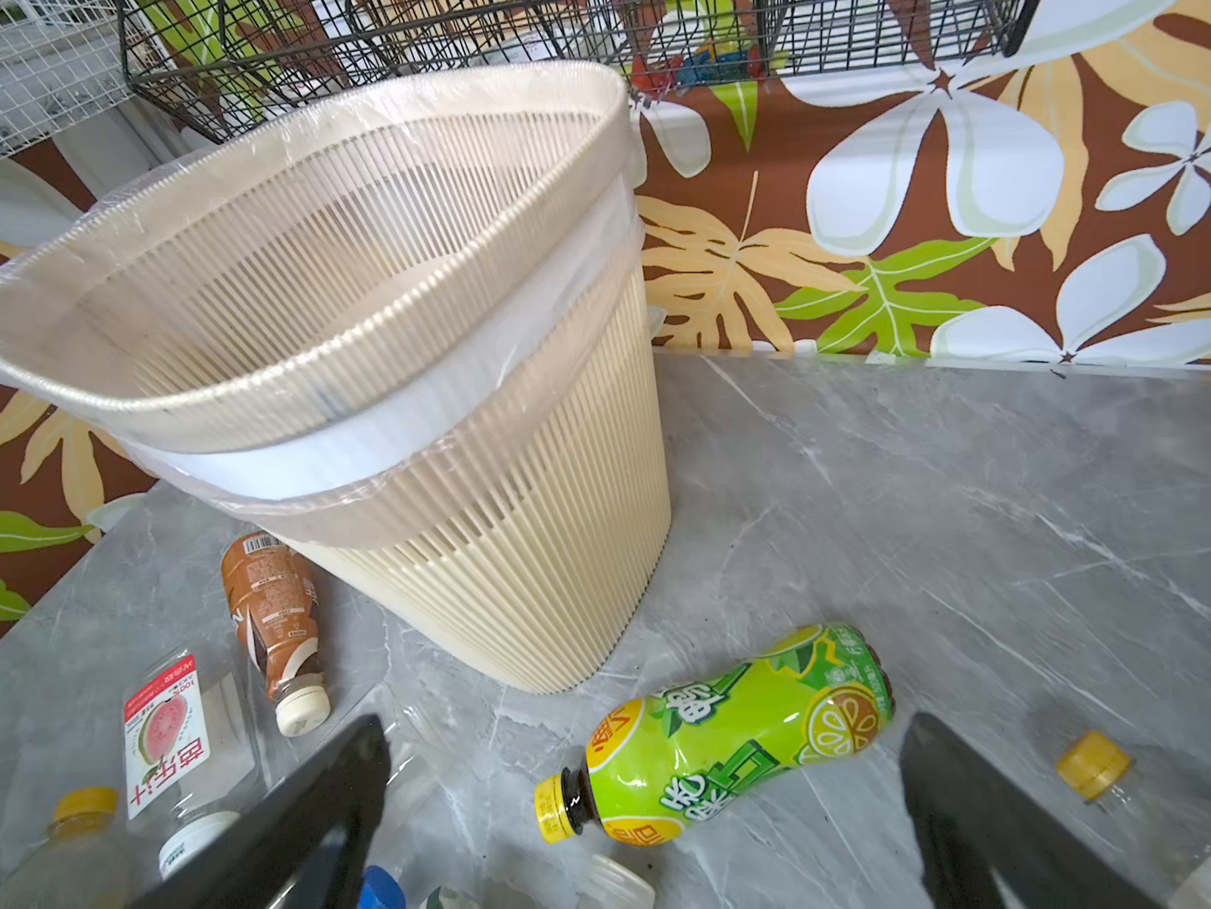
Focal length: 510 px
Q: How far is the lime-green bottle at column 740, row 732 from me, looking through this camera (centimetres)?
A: It's about 27.6 centimetres away.
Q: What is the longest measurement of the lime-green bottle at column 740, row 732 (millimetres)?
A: It comes to about 205 millimetres.
